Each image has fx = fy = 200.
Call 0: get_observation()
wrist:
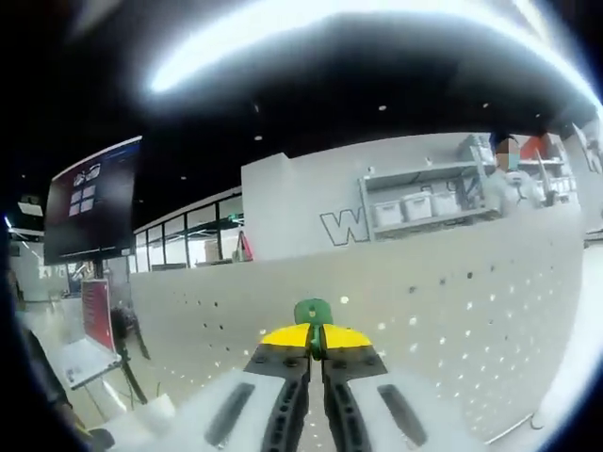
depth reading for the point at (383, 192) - 2.44 meters
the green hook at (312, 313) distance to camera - 0.12 meters
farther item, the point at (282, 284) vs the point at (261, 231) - the point at (261, 231)
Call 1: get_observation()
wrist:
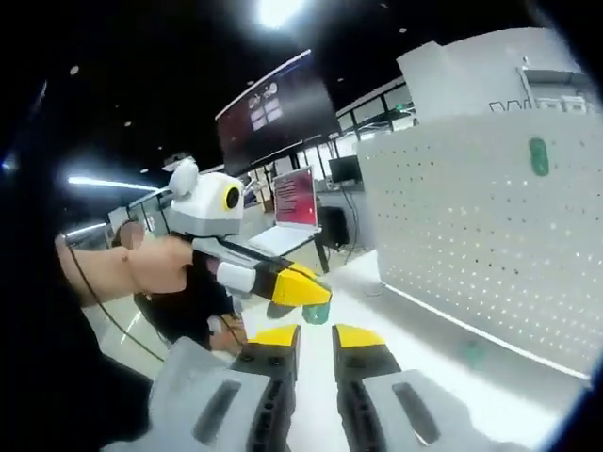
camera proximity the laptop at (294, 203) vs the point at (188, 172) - the point at (188, 172)
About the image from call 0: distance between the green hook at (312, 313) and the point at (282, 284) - 0.04 meters
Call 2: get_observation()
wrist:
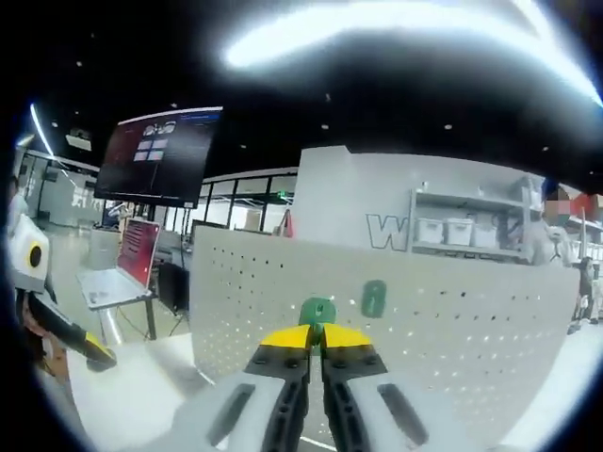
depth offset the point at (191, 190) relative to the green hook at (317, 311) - 0.37 meters
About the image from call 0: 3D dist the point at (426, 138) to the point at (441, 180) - 0.69 meters
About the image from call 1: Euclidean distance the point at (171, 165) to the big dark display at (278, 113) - 5.17 meters
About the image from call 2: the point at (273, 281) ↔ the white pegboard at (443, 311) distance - 0.22 meters
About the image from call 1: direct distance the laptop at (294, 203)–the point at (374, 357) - 0.80 meters
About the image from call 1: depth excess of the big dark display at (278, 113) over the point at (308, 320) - 0.45 meters
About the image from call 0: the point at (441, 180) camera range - 2.27 meters
